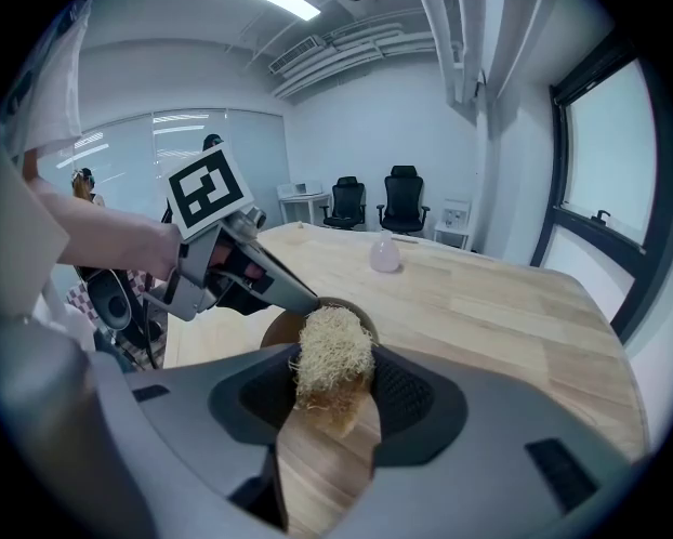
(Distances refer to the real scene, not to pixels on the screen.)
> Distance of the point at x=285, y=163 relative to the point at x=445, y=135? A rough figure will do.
roughly 2.8 m
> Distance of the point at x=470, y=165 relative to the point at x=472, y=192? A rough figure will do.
roughly 0.3 m
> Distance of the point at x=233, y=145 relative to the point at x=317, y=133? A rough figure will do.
roughly 1.4 m
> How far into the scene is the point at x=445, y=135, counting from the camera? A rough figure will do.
roughly 1.5 m
